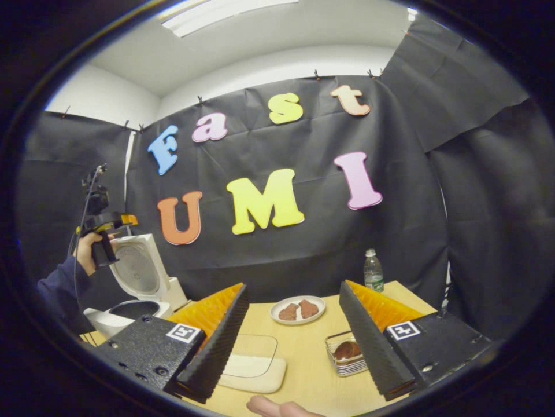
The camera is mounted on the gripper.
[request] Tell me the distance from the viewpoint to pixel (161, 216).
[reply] About 0.957 m.
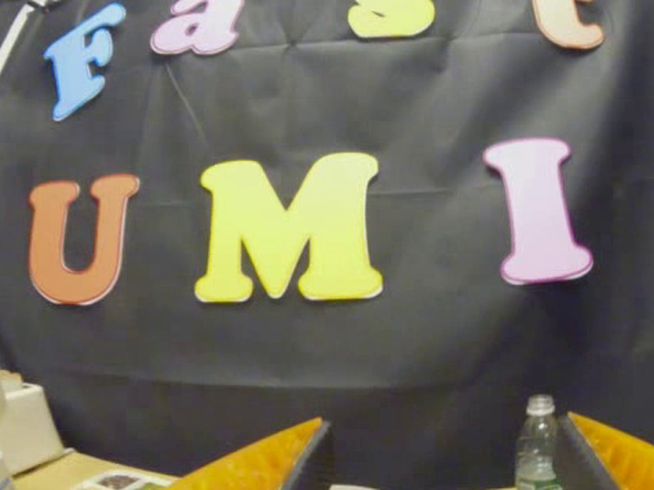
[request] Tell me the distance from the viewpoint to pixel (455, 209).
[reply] About 0.811 m.
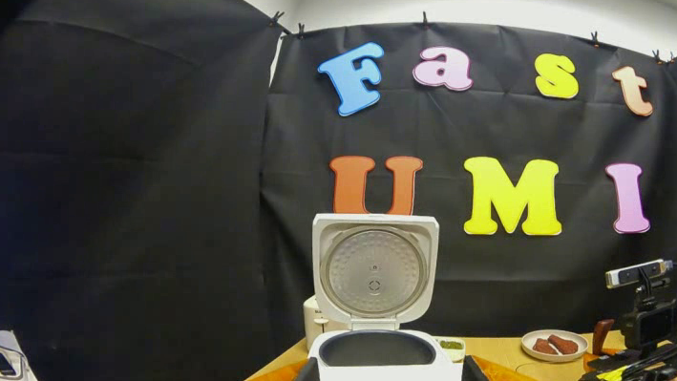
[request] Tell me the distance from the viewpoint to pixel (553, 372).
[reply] About 0.442 m.
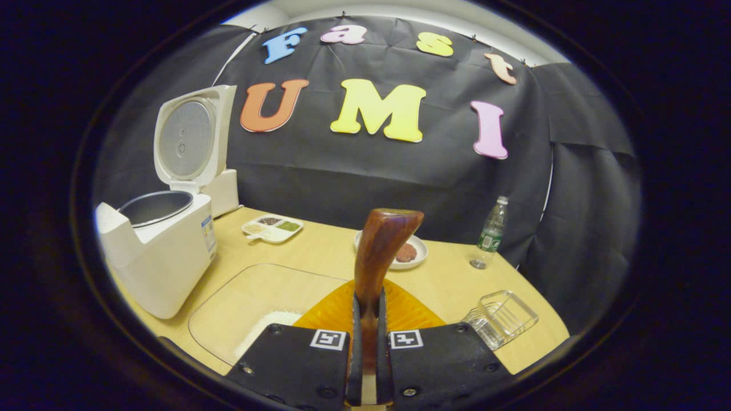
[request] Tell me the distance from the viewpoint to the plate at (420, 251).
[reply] About 0.487 m.
